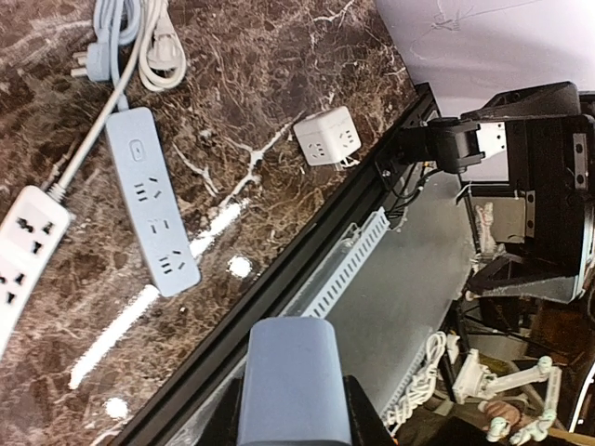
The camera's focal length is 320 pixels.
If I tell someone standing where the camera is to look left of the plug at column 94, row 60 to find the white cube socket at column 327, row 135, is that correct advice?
No
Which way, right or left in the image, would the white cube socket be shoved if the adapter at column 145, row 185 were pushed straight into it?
Right
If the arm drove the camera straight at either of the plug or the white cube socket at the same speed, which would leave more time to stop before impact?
The white cube socket
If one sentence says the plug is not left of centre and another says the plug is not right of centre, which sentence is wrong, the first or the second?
The first
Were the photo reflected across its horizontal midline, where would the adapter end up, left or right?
Left
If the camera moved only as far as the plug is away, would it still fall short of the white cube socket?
Yes
